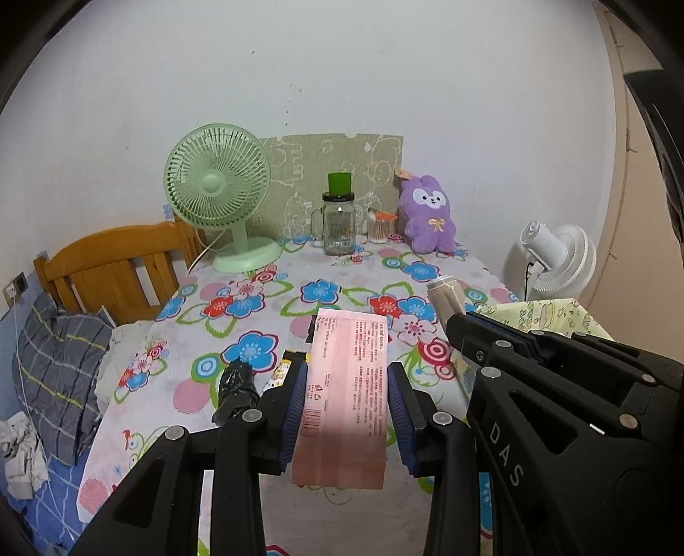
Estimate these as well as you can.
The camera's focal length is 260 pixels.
camera range to point x=241, y=85: 46.2 cm
camera range to the tablecloth at x=256, y=316: 41.9 cm
camera range to the pink packet at x=348, y=385: 11.5 cm
camera range to point x=514, y=278: 88.9 cm
camera range to point x=316, y=241: 69.0 cm
